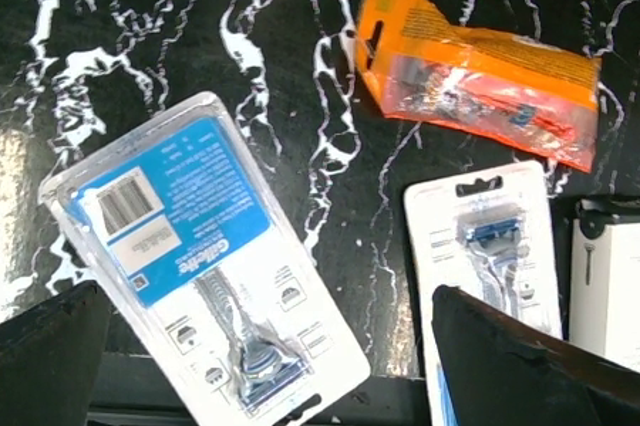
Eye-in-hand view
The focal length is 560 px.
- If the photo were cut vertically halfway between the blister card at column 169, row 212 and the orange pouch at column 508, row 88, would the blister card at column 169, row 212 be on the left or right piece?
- Left.
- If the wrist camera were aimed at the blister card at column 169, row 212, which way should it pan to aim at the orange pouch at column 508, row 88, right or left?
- Right.
